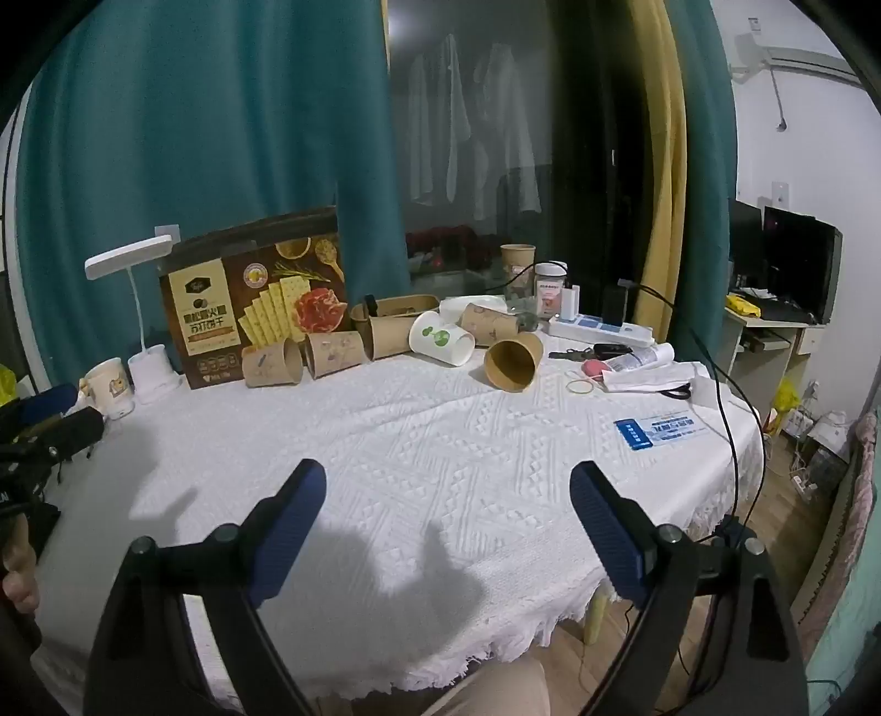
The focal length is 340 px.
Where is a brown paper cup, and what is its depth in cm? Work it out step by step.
Pixel: (512, 361)
Opposite edges: (487, 350), (537, 368)
Size in pixels = sqrt((537 - 487)^2 + (368 - 350)^2) = 53 px
Real size: about 7.2 cm
Distance from the camera = focal length * real size / size in pixels = 340 * 7.2 / 53 = 46.2 cm
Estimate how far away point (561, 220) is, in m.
1.157
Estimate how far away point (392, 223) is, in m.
0.588
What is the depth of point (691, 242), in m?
0.756
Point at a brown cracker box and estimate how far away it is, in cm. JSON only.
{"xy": [264, 282], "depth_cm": 47.6}
